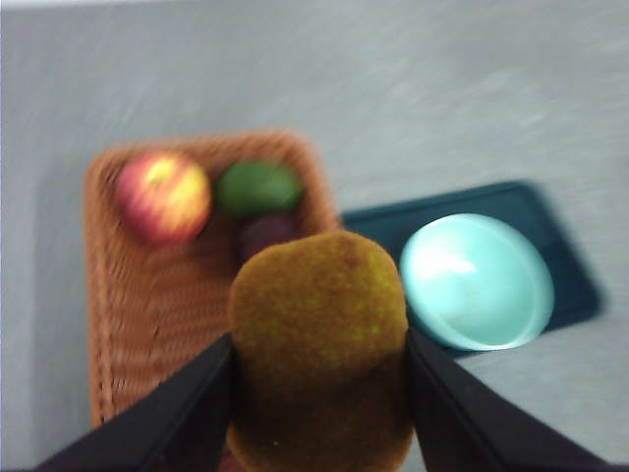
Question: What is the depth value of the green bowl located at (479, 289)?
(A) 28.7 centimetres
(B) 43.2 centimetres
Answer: (B) 43.2 centimetres

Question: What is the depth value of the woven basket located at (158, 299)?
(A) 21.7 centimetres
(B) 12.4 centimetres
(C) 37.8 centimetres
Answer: (C) 37.8 centimetres

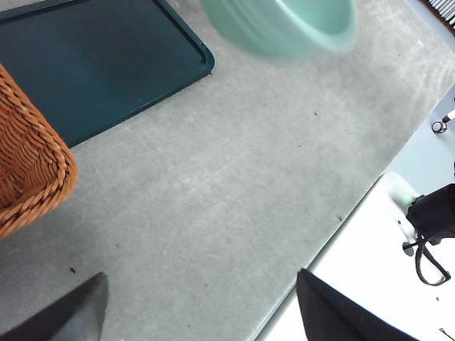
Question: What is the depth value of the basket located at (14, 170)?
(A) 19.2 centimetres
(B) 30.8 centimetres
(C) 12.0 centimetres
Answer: (B) 30.8 centimetres

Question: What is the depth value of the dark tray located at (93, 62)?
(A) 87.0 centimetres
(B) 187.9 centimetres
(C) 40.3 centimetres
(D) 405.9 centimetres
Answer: (C) 40.3 centimetres

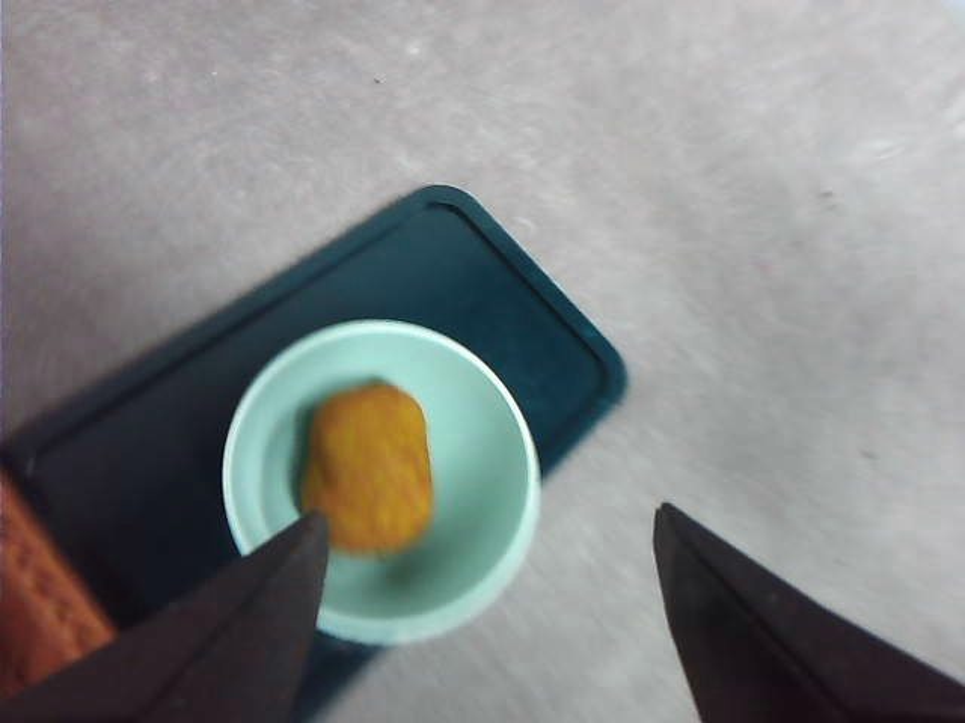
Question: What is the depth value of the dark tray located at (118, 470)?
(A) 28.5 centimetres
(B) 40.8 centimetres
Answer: (A) 28.5 centimetres

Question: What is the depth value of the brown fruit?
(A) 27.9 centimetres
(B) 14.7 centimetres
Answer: (A) 27.9 centimetres

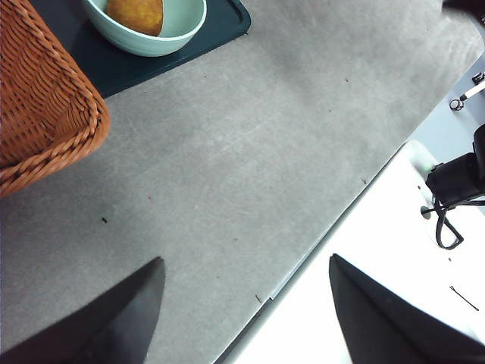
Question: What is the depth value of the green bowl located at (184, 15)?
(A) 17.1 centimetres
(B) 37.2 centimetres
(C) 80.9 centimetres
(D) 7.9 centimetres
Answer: (B) 37.2 centimetres

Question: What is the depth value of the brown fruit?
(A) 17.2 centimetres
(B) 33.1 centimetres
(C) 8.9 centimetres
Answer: (B) 33.1 centimetres

